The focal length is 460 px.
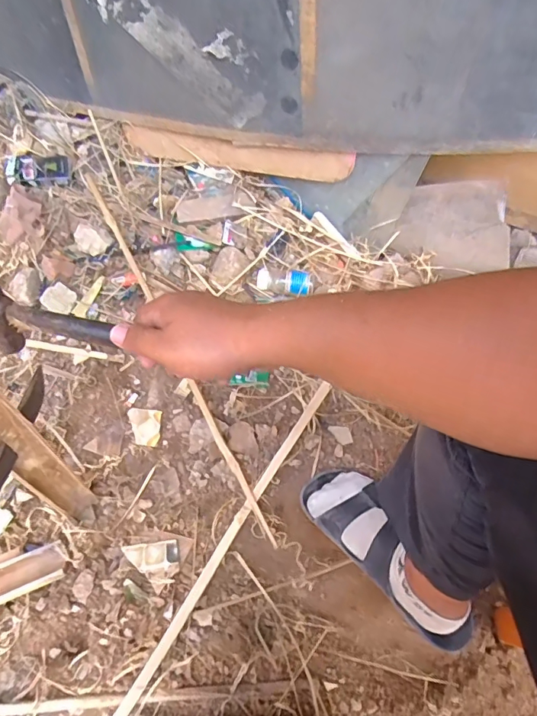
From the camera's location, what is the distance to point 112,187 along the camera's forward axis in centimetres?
85.6

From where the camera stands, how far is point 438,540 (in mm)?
454

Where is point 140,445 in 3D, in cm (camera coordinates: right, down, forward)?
(-19.0, 13.0, 68.2)

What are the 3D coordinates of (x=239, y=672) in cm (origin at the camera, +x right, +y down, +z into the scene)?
(-3.4, 37.8, 55.2)

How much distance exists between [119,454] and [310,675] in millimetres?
382

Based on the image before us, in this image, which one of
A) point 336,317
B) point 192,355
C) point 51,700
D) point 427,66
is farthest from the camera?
point 427,66

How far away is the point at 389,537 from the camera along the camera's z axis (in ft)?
1.875

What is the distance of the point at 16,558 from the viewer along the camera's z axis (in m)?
0.592

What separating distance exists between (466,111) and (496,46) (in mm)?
83

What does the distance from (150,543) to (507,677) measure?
49.1 cm

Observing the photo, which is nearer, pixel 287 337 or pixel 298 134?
pixel 287 337

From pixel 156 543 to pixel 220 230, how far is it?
0.512 metres

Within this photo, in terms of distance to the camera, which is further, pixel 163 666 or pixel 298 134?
pixel 298 134

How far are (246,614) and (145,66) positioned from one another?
0.846 metres

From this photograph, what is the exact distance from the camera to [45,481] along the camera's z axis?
1.785 feet

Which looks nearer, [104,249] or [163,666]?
[163,666]

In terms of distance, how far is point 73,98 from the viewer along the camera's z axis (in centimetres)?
89.3

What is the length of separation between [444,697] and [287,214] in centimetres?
75.4

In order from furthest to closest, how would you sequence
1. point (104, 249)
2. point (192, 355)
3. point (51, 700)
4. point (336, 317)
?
point (104, 249) > point (51, 700) > point (192, 355) > point (336, 317)

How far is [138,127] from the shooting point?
2.835 feet

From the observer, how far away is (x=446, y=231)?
31.57 inches

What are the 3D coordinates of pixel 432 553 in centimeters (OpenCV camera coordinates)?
(17.0, 20.3, 47.6)

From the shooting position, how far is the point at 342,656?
0.571 meters
